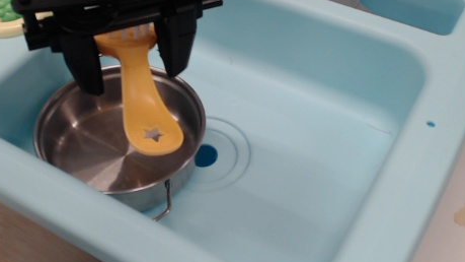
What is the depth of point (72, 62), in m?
0.30
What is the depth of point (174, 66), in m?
0.33
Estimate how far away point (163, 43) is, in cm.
34.4
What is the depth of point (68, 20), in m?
0.29
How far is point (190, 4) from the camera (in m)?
0.30
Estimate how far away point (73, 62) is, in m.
0.30
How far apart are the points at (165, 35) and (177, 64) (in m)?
0.02
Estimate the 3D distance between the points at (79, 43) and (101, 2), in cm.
2.4
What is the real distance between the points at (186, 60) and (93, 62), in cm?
5.1
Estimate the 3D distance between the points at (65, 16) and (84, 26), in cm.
1.1
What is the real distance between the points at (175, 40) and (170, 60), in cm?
2.4
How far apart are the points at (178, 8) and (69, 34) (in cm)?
5.4
